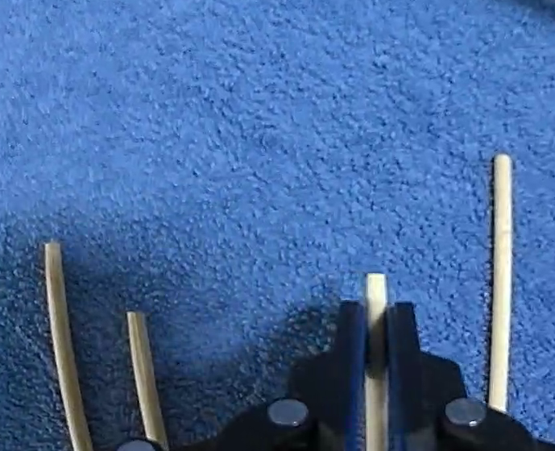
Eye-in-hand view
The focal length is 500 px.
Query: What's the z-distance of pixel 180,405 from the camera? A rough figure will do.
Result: 0.14 metres
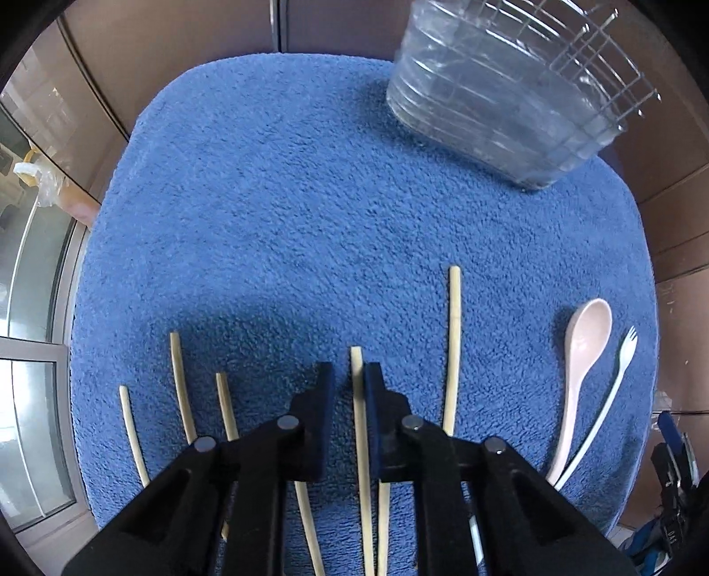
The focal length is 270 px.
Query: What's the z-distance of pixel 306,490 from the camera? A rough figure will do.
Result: 0.11 metres
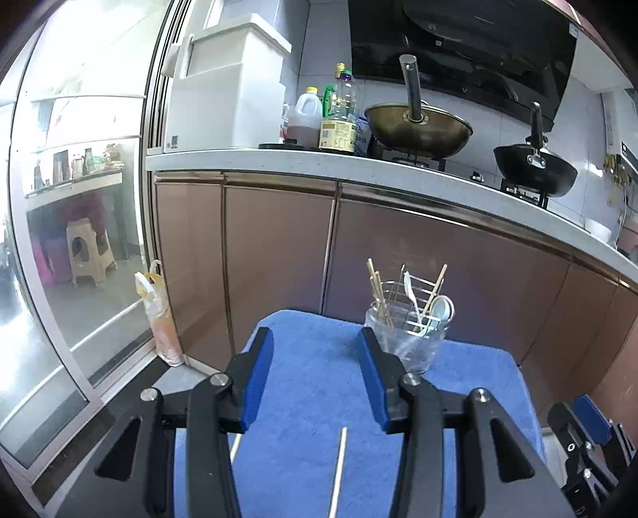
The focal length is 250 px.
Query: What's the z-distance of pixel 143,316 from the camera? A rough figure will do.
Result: 0.85 metres
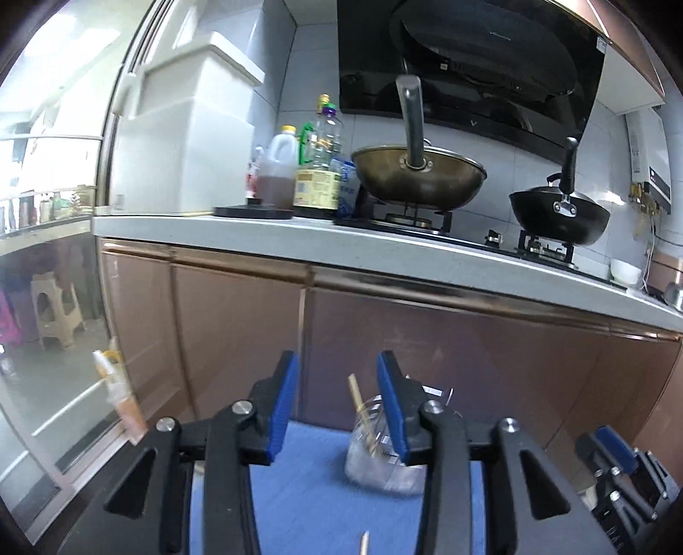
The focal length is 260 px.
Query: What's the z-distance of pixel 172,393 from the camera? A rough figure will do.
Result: 0.48 metres
